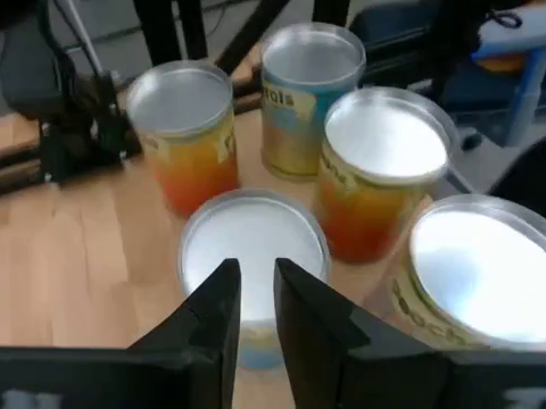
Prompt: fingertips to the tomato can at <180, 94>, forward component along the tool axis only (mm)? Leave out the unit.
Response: 149

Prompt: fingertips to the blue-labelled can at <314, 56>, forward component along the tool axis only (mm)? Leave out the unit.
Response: 169

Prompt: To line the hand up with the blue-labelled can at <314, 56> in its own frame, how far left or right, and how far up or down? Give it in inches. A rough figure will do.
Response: right: 2, up: 3

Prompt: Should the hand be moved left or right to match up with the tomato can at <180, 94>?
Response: left

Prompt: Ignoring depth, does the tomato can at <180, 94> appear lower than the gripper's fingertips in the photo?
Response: no

